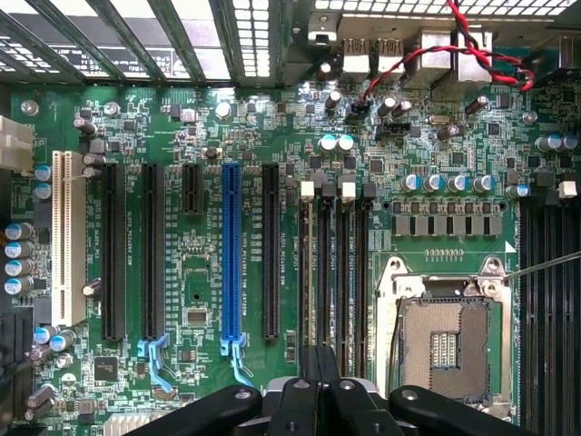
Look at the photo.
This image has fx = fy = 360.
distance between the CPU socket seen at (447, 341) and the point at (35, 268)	22.4 cm
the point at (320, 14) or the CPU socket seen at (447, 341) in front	The point at (320, 14)
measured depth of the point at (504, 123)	20.0 cm
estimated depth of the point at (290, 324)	19.4 cm
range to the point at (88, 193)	18.7 cm
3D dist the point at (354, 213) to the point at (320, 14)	9.7 cm
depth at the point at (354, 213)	19.3 cm
